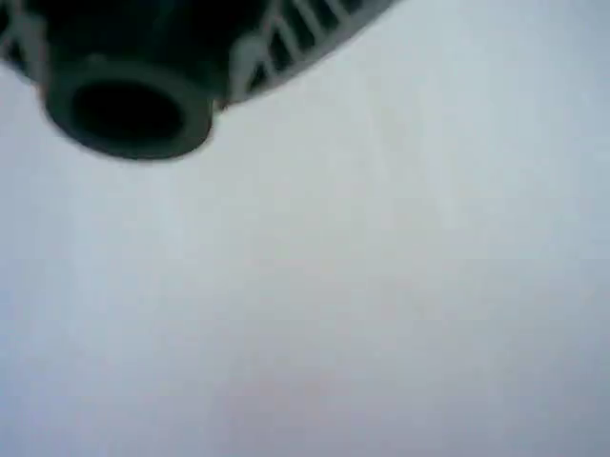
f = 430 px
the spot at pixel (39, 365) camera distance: 22.6 cm.
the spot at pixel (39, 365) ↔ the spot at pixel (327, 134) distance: 20.6 cm.
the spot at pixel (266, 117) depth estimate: 26.3 cm.
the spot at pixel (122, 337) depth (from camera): 23.7 cm.
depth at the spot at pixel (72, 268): 23.2 cm.
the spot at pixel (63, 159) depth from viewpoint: 23.3 cm.
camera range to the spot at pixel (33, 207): 22.8 cm.
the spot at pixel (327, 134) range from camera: 27.2 cm.
